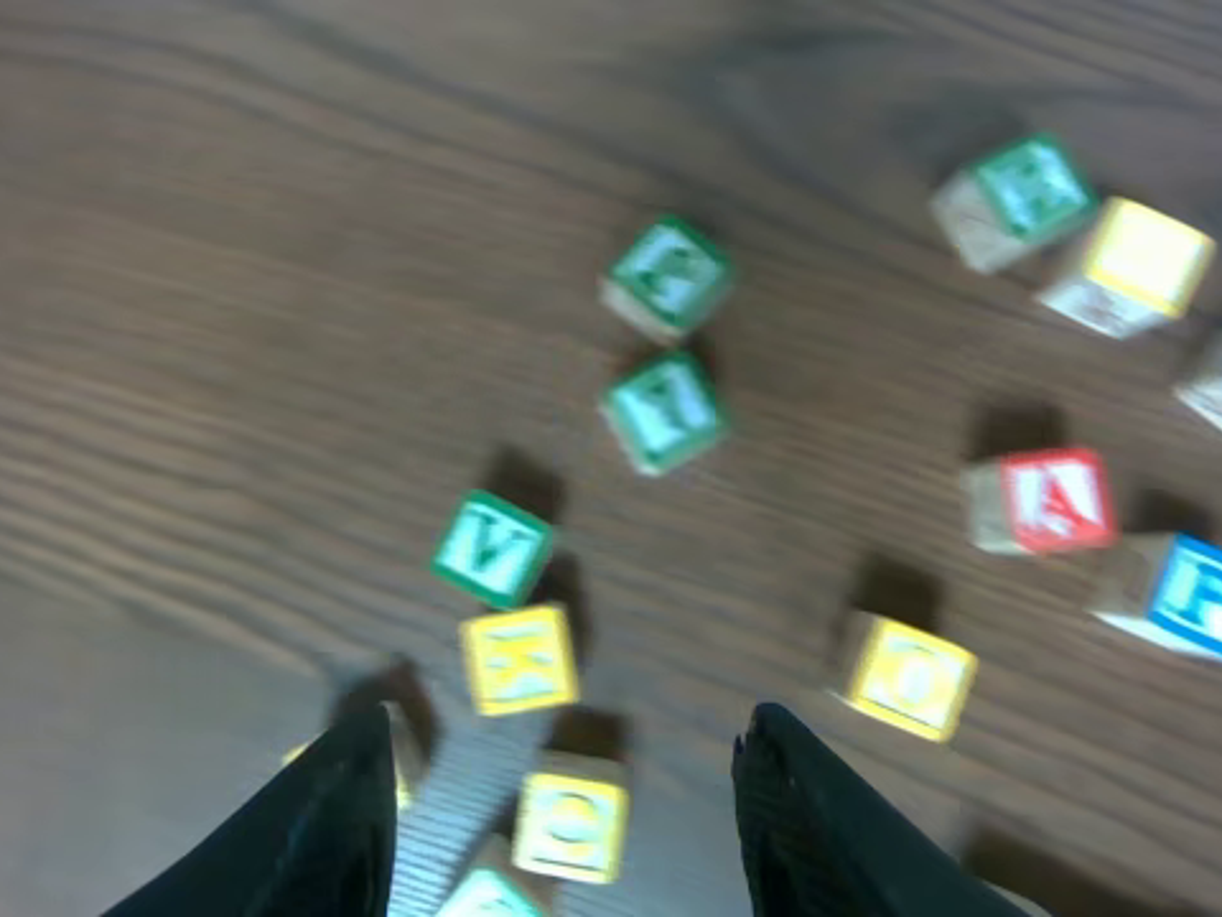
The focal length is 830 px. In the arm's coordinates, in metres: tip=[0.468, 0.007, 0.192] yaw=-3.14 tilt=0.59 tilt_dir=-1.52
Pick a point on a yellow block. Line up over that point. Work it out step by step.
Yellow block: pixel (912, 678)
Going straight down, the gripper lands at: (571, 637)
Offset right in the picture: about 0.106 m
Offset up in the picture: about -0.011 m
Picture right, in the arm's axes = (cos(yaw), sin(yaw)) = (cos(-3.14), sin(-3.14)) = (-1.000, -0.002)
Picture up, in the arm's axes = (-sin(yaw), cos(yaw)) = (0.002, -1.000)
Move = offset right * picture right + offset up * picture up = 0.106 * (-1.000, -0.002) + (-0.011) * (0.002, -1.000) = (-0.106, 0.011) m
Target = tip + move = (0.468, 0.007) + (-0.106, 0.011) = (0.362, 0.018) m
Distance to move = sqrt((-0.106)^2 + 0.011^2) = 0.107 m
Lined up before moving (within 0.02 m)? 0.107 >= 0.02, so no
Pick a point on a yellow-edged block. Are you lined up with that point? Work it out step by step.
Yellow-edged block: pixel (515, 645)
Going straight down, the gripper lands at: (571, 637)
Offset right in the picture: about -0.017 m
Offset up in the picture: about -0.003 m
Picture right, in the arm's axes = (cos(yaw), sin(yaw)) = (cos(-3.14), sin(-3.14)) = (-1.000, -0.002)
Picture up, in the arm's axes = (-sin(yaw), cos(yaw)) = (0.002, -1.000)
Move = offset right * picture right + offset up * picture up = -0.017 * (-1.000, -0.002) + (-0.003) * (0.002, -1.000) = (0.017, 0.003) m
Target = tip + move = (0.468, 0.007) + (0.017, 0.003) = (0.485, 0.010) m
Distance to move = sqrt(0.017^2 + 0.003^2) = 0.017 m
Lined up (within 0.02 m)? 0.017 < 0.02, so yes
